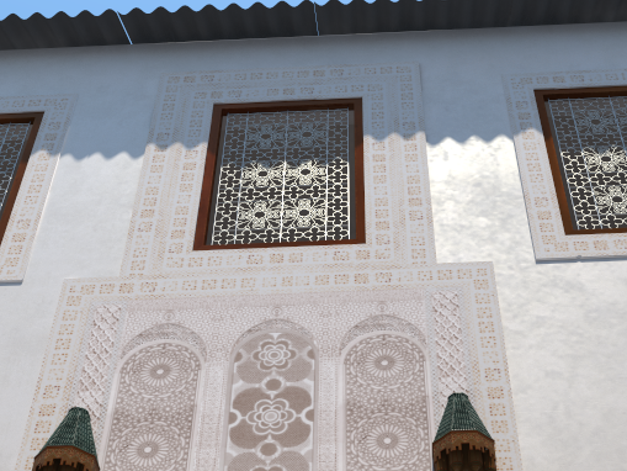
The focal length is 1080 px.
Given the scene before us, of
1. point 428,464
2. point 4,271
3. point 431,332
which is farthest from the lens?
point 4,271

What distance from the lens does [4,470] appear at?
3340mm

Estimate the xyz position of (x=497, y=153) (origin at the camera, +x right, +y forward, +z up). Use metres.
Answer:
(0.74, 4.41, 0.33)

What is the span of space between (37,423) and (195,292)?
743 millimetres

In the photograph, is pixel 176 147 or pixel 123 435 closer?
pixel 123 435

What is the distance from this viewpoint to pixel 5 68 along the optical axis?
5167 mm

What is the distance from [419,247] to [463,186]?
40cm

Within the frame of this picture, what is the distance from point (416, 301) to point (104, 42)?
7.90 ft

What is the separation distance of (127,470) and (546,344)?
4.69 feet

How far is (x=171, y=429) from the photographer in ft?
11.2

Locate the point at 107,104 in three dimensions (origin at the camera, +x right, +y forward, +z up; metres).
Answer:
(-0.90, 4.88, 0.57)

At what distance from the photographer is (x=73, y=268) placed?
4054mm

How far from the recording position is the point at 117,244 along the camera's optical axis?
4.14 metres

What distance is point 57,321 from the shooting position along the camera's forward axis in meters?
3.83

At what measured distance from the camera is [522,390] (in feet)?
11.2

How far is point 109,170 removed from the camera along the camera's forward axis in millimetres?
4503

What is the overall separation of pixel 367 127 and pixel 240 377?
1.46m

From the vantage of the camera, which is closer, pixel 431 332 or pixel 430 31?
pixel 431 332

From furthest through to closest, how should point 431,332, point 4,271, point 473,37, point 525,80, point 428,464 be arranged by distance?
point 473,37 → point 525,80 → point 4,271 → point 431,332 → point 428,464

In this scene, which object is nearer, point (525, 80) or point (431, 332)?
point (431, 332)

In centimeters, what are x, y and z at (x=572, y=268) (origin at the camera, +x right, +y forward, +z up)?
(93, 385, -12)

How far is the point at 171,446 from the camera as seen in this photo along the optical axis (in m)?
3.35

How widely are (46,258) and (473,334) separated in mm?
1635
